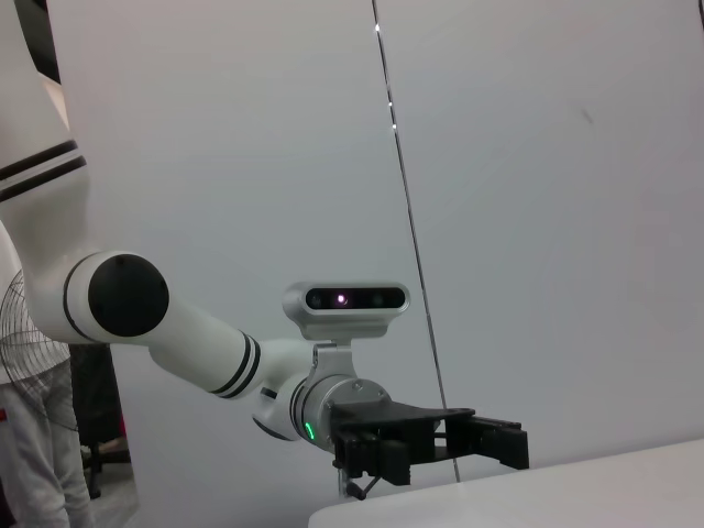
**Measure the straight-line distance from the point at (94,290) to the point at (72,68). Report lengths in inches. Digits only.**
19.7

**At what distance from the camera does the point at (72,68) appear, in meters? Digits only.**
0.838

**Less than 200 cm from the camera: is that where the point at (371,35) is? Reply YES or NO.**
YES.

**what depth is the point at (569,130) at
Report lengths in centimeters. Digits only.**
83.7

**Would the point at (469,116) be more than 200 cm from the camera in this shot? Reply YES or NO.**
NO.

